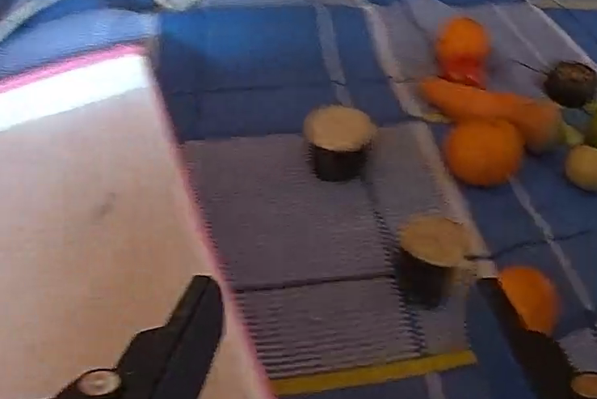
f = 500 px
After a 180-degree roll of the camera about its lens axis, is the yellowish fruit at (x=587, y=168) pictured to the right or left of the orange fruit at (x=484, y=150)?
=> left
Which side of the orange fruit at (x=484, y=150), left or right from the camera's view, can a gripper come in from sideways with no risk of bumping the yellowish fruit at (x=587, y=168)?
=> left
